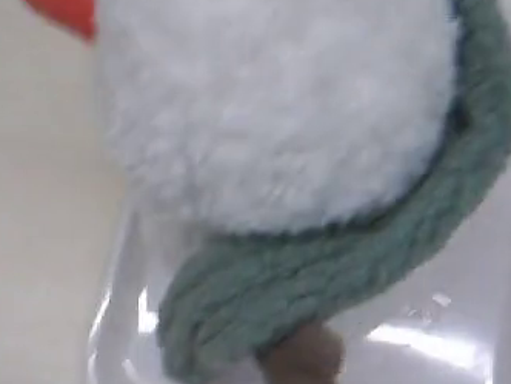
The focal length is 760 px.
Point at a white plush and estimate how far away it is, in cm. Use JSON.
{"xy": [277, 84], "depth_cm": 17.5}
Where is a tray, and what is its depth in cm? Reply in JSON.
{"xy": [448, 349], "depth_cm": 34.1}
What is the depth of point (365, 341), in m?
0.343
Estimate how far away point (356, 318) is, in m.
0.345
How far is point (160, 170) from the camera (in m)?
0.194
